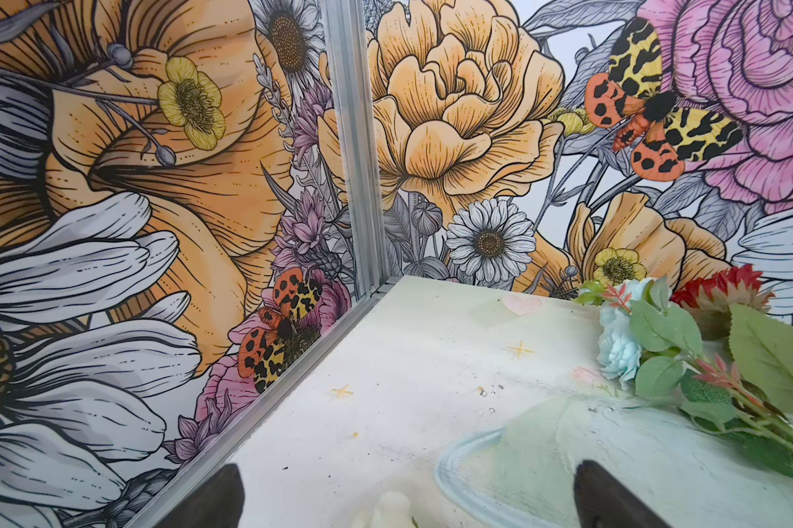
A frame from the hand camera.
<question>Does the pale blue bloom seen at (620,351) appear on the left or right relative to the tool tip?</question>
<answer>right</answer>
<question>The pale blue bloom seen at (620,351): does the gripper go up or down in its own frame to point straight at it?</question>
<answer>down</answer>
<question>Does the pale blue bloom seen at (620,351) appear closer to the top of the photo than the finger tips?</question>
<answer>yes</answer>
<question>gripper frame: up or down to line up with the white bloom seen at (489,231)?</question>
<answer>down</answer>
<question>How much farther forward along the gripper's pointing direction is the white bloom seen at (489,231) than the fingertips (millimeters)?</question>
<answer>389 mm</answer>
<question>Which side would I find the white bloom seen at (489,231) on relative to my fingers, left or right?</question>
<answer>right</answer>
